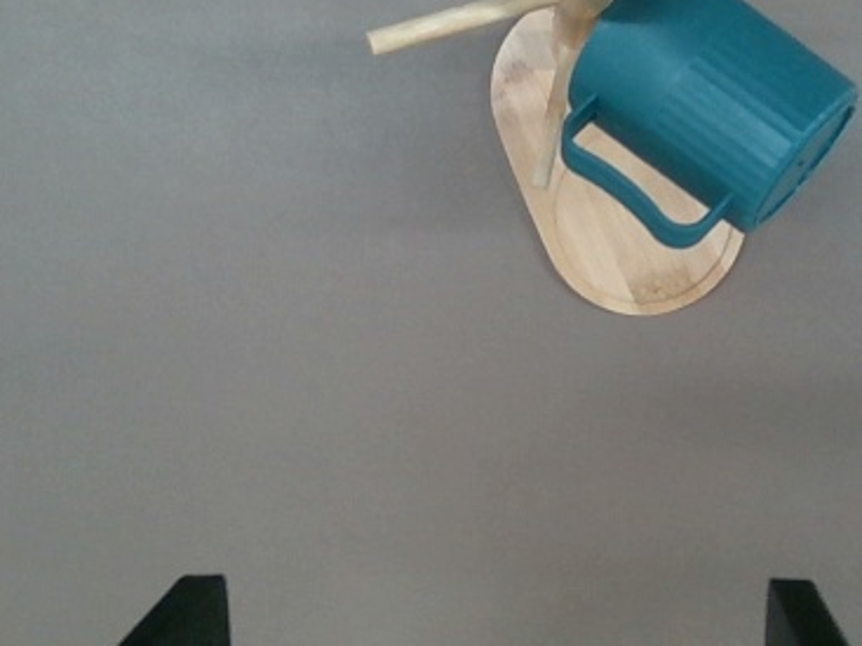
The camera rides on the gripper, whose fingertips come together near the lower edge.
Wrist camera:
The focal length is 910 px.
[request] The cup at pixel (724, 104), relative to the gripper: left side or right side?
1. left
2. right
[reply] 2
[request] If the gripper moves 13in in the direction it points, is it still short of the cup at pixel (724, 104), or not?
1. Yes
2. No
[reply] 2
